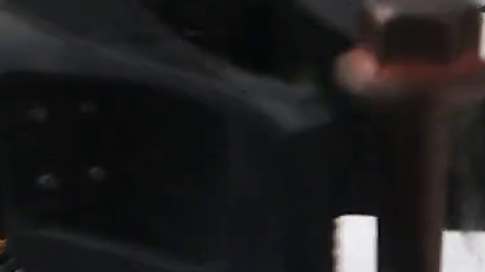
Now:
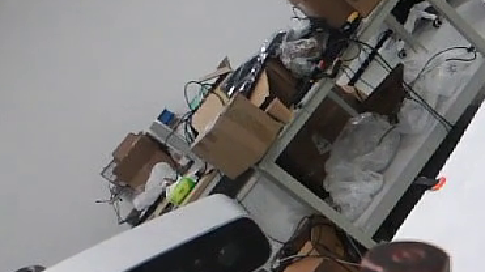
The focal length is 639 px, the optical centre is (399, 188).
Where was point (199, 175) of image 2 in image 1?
hidden
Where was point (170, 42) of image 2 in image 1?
out of view
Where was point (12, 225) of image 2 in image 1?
out of view
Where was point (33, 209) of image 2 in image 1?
out of view
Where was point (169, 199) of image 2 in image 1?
hidden
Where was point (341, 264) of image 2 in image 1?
hidden
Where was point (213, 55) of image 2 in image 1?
out of view
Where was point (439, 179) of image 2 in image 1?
hidden
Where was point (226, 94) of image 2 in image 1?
out of view
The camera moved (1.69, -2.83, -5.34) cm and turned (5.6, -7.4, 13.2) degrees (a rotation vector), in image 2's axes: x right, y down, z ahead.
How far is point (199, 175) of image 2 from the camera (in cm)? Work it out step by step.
Same point in image 1: hidden, so can't triangulate
Depth ≈ 284.1 cm
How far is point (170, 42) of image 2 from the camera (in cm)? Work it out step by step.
Same point in image 1: out of view, so can't triangulate
Depth ≈ 348.7 cm
